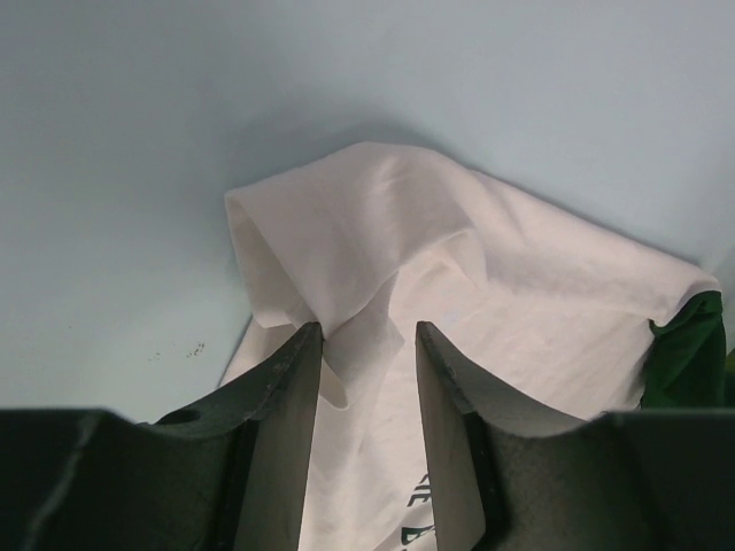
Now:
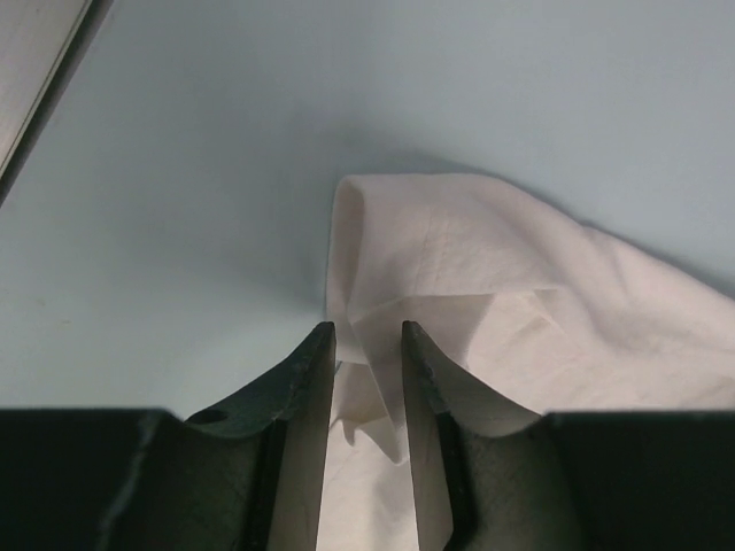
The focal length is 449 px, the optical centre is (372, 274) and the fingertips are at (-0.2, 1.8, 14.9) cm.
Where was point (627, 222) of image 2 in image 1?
[511, 166]
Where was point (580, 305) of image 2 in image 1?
[481, 250]
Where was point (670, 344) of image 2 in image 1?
[566, 281]
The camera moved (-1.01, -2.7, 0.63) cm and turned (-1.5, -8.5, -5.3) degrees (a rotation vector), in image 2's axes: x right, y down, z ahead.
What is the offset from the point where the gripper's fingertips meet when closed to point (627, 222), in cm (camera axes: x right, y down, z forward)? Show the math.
In image 1: (511, 166)
Lens distortion: small
Corrected for the turn = (511, 166) rotated by (1.5, 8.5, 5.3) degrees = (600, 164)
Disparity in y = 164 − 222 = -58 px
Pixels from centre = 164 − 274 = -110 px
Depth = (focal length × move down − pixels from centre × move ahead) / disparity = (449 × (-2.7) − (-110) × 0.63) / (-58) = (-1212.3 − (-69.3)) / (-58) = -1143 / (-58) = 19.7 cm
Right of the camera = (x − centre x) × depth / focal length = (627 − 372) × 19.7 / 449 = 11.2 cm
Down from the camera = (y − centre y) × depth / focal length = (222 − 274) × 19.7 / 449 = -2.3 cm
From the fingertips = (right, down, depth) − fingertips = (11.2, -2.3, 19.7) − (-0.2, 1.8, 14.9) = (11.4, -4.1, 4.8) cm
Between the fingers? no
